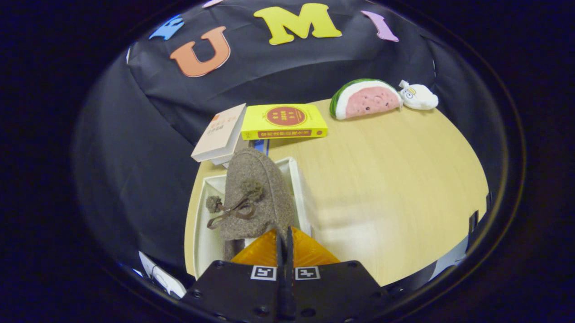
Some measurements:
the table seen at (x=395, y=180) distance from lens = 0.304m
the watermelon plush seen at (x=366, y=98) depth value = 0.406m
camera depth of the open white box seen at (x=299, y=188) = 0.193m
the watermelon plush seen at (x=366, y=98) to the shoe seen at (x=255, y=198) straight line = 0.497m
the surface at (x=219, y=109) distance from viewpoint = 0.728m
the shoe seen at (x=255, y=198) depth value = 0.150m
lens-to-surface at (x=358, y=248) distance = 0.233m
